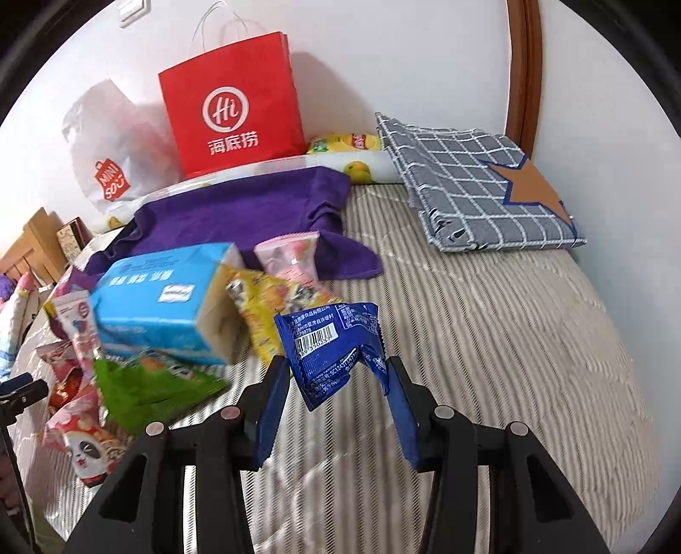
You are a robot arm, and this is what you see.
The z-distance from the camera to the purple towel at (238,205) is 35.7 centimetres.
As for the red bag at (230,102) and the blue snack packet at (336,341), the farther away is the red bag.
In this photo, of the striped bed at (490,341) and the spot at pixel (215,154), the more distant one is the spot at pixel (215,154).
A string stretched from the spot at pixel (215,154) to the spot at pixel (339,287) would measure 36.2 centimetres.
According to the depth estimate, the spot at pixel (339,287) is 23.1 centimetres from the camera.
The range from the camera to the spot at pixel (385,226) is 30.0 centimetres.
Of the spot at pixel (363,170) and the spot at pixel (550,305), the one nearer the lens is the spot at pixel (550,305).
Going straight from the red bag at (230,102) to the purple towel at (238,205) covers 18.3 centimetres.
